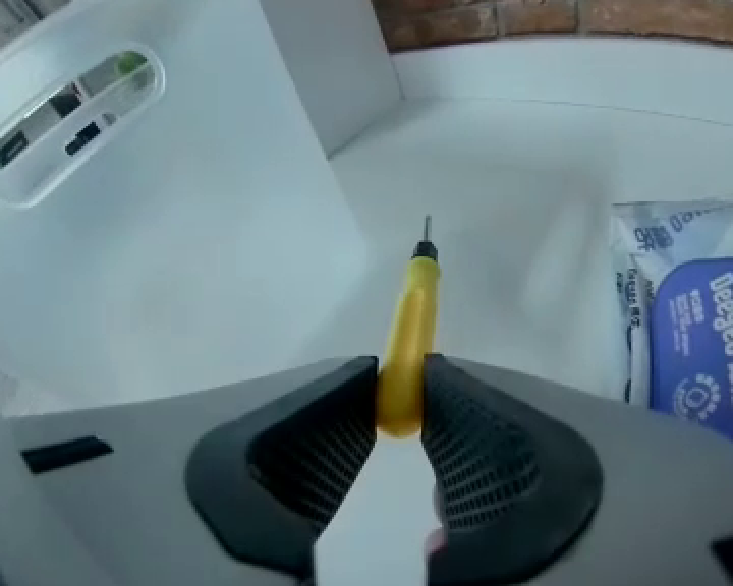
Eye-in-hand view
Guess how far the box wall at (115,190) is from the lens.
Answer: 11.4 cm
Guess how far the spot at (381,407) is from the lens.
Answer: 11.3 cm
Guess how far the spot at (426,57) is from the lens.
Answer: 36.7 cm
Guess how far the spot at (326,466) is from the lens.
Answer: 8.8 cm
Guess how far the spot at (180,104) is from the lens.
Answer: 11.6 cm
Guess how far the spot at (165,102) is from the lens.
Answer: 11.1 cm
